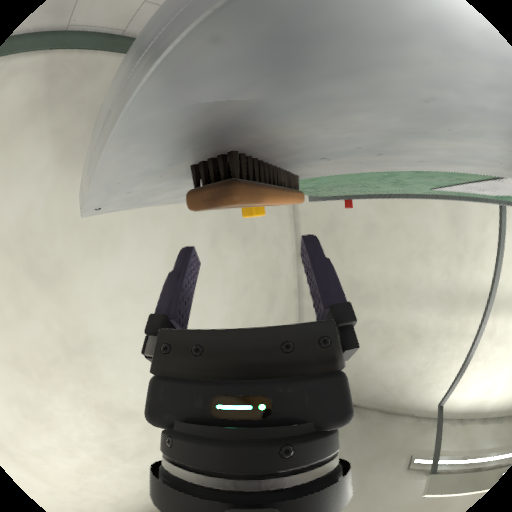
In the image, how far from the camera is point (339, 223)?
4.083 ft

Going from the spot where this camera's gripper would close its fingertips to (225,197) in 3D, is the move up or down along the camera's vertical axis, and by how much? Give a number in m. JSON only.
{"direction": "up", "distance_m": 0.029}

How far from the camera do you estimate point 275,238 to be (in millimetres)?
1268

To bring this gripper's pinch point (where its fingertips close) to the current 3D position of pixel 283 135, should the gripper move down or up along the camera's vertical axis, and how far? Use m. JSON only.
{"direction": "up", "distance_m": 0.056}

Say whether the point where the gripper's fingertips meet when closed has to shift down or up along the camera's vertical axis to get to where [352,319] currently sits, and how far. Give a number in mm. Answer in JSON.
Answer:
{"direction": "down", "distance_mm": 31}

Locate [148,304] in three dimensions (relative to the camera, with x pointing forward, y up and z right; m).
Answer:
(0.639, -0.176, -0.391)

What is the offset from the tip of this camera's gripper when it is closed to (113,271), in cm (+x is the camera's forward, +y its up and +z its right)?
(40.4, -5.5, -46.0)

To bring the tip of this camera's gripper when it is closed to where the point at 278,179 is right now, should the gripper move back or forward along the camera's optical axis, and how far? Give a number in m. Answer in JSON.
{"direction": "forward", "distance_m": 0.036}

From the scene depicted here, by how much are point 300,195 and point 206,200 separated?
128 mm

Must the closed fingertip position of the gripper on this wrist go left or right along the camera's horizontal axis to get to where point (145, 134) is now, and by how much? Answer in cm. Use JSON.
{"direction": "left", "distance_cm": 3.9}

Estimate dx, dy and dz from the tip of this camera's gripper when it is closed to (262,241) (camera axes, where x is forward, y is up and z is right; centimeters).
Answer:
(103.0, 8.0, 4.3)

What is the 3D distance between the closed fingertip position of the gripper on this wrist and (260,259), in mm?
1025

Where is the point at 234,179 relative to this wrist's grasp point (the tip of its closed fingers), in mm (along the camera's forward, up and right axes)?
(-24, 39, -7)

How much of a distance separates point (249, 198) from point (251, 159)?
0.097 ft

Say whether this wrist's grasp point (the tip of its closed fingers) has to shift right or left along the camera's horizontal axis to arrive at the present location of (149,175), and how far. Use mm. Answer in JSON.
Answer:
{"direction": "left", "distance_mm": 73}

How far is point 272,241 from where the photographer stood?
124.2cm

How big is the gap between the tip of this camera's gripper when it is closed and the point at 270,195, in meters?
0.04

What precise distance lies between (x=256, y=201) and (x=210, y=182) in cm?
3.5

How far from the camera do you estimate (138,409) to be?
0.55 meters

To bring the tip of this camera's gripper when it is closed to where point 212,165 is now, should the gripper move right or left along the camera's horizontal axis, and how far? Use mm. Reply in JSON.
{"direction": "left", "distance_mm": 22}
